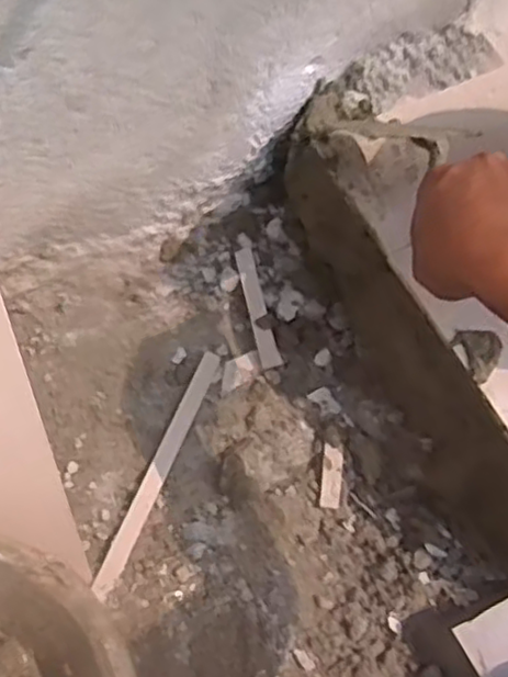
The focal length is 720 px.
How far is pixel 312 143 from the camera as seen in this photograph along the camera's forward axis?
693mm

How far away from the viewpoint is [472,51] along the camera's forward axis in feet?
2.512

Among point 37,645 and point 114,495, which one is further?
point 114,495

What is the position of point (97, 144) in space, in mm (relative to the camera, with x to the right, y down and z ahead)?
(-134, -154, 625)

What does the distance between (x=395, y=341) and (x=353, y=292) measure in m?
0.067

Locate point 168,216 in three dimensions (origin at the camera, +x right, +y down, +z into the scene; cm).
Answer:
(-9.0, -11.4, 75.4)

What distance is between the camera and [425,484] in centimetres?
69.0

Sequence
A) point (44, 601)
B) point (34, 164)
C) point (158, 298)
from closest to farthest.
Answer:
point (44, 601) < point (34, 164) < point (158, 298)

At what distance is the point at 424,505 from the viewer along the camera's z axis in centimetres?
70.3

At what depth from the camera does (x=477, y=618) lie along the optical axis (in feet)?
1.985

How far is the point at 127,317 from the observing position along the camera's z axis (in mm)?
740

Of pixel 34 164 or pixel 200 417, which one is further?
pixel 200 417

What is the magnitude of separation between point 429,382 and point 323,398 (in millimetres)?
115

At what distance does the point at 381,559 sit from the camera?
678mm

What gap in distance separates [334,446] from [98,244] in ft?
0.998

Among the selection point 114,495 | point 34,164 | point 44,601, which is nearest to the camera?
point 44,601

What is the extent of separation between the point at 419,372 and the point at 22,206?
37.6 centimetres

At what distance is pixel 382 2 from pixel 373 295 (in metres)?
0.233

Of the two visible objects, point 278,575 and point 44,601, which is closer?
point 44,601

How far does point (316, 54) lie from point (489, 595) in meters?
0.495

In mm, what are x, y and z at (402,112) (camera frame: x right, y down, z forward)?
(122, -188, 722)

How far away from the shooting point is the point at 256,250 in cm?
79.9

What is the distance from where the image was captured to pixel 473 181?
17.97 inches
